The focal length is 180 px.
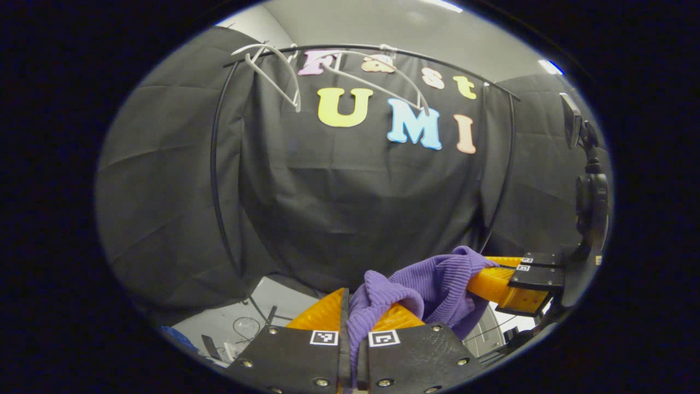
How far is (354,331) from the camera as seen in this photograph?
6.7cm
